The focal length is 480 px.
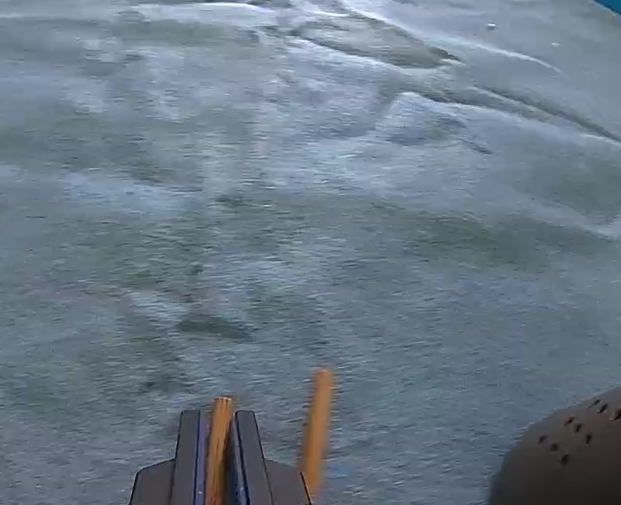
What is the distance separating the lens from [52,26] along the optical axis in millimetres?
197

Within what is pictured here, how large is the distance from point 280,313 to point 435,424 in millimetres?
57

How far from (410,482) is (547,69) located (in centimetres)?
23.5

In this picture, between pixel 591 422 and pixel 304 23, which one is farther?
pixel 304 23

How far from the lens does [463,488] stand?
125 mm

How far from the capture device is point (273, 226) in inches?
6.12

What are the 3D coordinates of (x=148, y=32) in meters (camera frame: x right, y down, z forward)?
(-0.071, -0.106, 0.200)

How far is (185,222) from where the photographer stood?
15.1cm

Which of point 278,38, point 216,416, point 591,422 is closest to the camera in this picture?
point 591,422

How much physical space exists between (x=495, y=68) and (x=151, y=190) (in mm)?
187

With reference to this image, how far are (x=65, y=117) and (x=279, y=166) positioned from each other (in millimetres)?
87

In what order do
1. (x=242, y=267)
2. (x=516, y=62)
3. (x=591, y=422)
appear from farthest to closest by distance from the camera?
(x=516, y=62)
(x=242, y=267)
(x=591, y=422)

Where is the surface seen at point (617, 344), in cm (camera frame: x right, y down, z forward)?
(12.5, 3.1, 16.0)

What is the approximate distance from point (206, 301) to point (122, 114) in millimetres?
87

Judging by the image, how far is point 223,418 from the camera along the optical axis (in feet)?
0.396

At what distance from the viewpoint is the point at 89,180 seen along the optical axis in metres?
0.153

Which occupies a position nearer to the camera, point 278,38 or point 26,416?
point 26,416

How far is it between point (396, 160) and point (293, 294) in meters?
0.071

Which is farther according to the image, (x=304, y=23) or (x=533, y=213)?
(x=304, y=23)

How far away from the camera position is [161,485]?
78mm

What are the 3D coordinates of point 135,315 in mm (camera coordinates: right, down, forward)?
(-51, 18, 133)

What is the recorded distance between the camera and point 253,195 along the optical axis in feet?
0.526

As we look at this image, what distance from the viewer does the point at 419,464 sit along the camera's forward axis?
126mm
